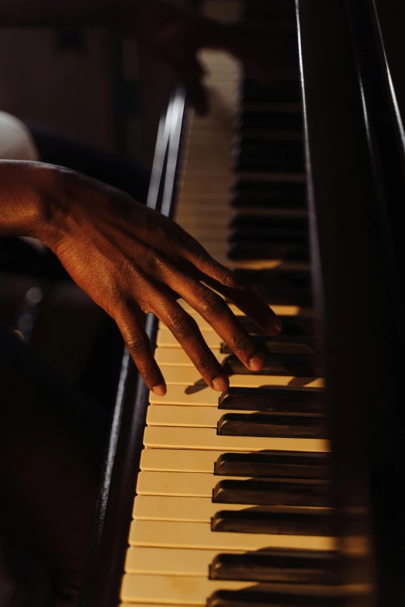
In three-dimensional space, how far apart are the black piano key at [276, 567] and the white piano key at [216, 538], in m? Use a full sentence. A straight line from the black piano key at [276, 567] to the white piano key at [216, 538] would be 0.046 metres long.
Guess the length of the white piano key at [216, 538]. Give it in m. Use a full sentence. At full length, the white piano key at [216, 538] measures close to 0.138 metres.
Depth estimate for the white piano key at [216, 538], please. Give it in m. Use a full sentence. From the look of it, the white piano key at [216, 538] is 0.629 metres from the camera.
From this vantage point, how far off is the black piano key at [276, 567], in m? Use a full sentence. The depth at the black piano key at [276, 567] is 0.607 metres.
